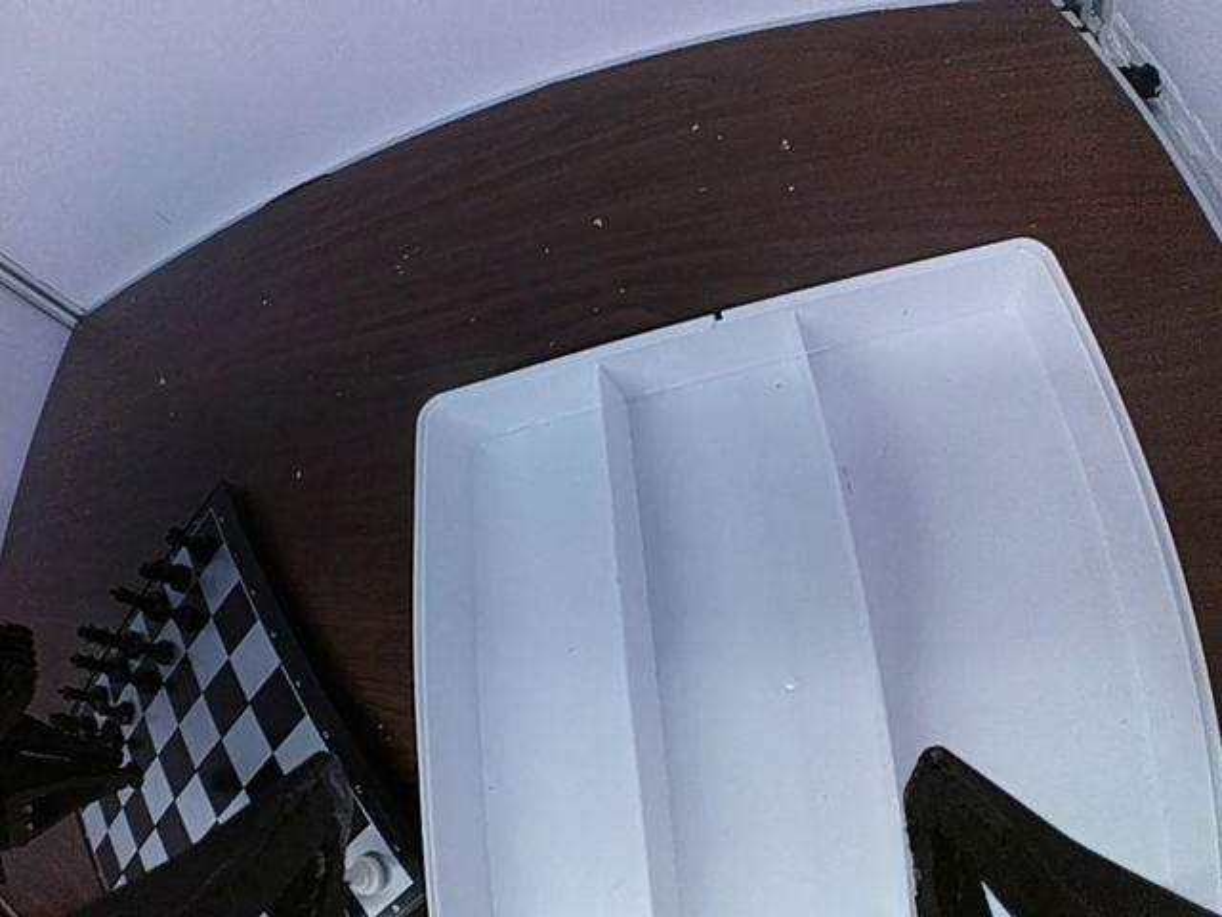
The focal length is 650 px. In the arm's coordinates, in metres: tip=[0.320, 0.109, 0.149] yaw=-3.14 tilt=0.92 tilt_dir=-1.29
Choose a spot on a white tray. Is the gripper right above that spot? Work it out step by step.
White tray: pixel (812, 535)
Spot straight below the gripper: (762, 767)
Offset right in the picture ≈ 0.025 m
Offset up in the picture ≈ 0.084 m
Picture right, in the arm's axes = (cos(yaw), sin(yaw)) = (cos(-3.14), sin(-3.14)) = (-1.000, -0.002)
Picture up, in the arm's axes = (-sin(yaw), cos(yaw)) = (0.002, -1.000)
Move = offset right × picture right + offset up × picture up = 0.025 × (-1.000, -0.002) + 0.084 × (0.002, -1.000) = (-0.025, -0.084) m
Goal = tip + move = (0.320, 0.109) + (-0.025, -0.084) = (0.295, 0.025) m
Length of the move = √((-0.025)² + (-0.084)²) = 0.088 m
Lined up (within 0.02 m)? 0.088 ≥ 0.02, so no
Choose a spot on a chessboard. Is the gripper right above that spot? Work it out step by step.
Chessboard: pixel (226, 717)
Spot straight below the gripper: (762, 767)
Offset right in the picture ≈ -0.271 m
Offset up in the picture ≈ 0.010 m
Picture right, in the arm's axes = (cos(yaw), sin(yaw)) = (cos(-3.14), sin(-3.14)) = (-1.000, -0.002)
Picture up, in the arm's axes = (-sin(yaw), cos(yaw)) = (0.002, -1.000)
Move = offset right × picture right + offset up × picture up = -0.271 × (-1.000, -0.002) + 0.010 × (0.002, -1.000) = (0.271, -0.009) m
Goal = tip + move = (0.320, 0.109) + (0.271, -0.009) = (0.591, 0.100) m
Length of the move = √(0.271² + (-0.009)²) = 0.271 m
Lined up (within 0.02 m)? 0.271 ≥ 0.02, so no
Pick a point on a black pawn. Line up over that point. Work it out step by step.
Black pawn: pixel (163, 572)
Spot straight below the gripper: (762, 767)
Offset right in the picture ≈ -0.337 m
Offset up in the picture ≈ 0.091 m
Picture right, in the arm's axes = (cos(yaw), sin(yaw)) = (cos(-3.14), sin(-3.14)) = (-1.000, -0.002)
Picture up, in the arm's axes = (-sin(yaw), cos(yaw)) = (0.002, -1.000)
Move = offset right × picture right + offset up × picture up = -0.337 × (-1.000, -0.002) + 0.091 × (0.002, -1.000) = (0.337, -0.090) m
Goal = tip + move = (0.320, 0.109) + (0.337, -0.090) = (0.657, 0.019) m
Length of the move = √(0.337² + (-0.090)²) = 0.349 m
Lined up before the move (within 0.02 m)? 0.349 ≥ 0.02, so no
